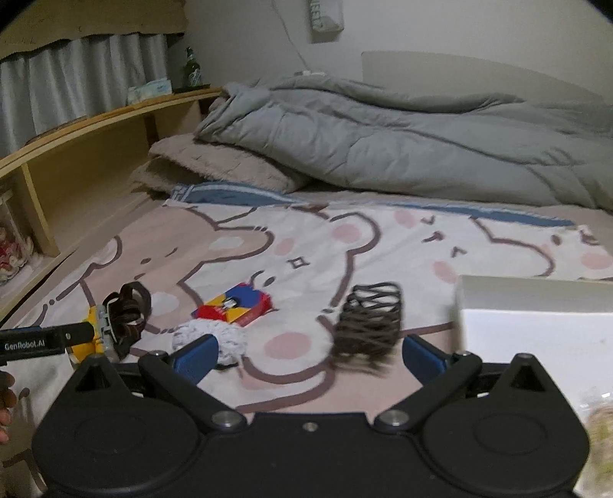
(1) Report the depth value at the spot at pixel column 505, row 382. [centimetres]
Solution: Looks like 6.2 centimetres.
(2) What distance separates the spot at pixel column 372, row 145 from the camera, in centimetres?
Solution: Its depth is about 63.6 centimetres.
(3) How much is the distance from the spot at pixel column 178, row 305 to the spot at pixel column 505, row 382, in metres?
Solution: They're about 0.388 metres apart.
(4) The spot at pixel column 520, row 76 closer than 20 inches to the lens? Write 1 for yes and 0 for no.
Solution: 0
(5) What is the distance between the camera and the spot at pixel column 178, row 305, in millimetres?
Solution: Roughly 365 millimetres from the viewpoint.
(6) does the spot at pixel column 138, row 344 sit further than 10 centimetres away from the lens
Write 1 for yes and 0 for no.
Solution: 1
